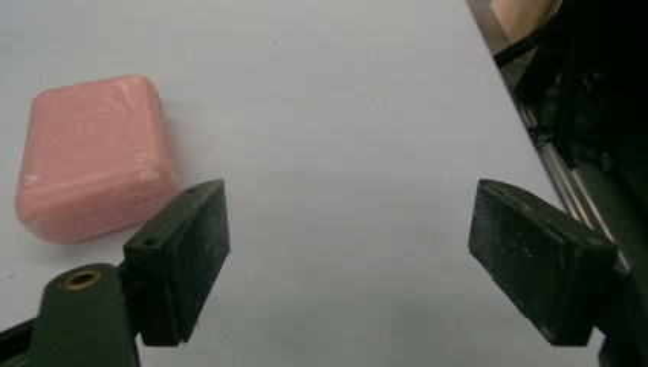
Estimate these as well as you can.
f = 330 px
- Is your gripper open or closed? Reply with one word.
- Open
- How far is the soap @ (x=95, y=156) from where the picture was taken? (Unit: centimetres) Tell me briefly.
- 12.6 centimeters from the camera.
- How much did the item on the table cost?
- I can't tell its price from the photo.
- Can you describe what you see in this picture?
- A pink, rounded block that looks like a bar of soap sits on a white surface near the left finger of a black gripper, with a darker area beyond the table's edge on the right.
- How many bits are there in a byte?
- Eight bits
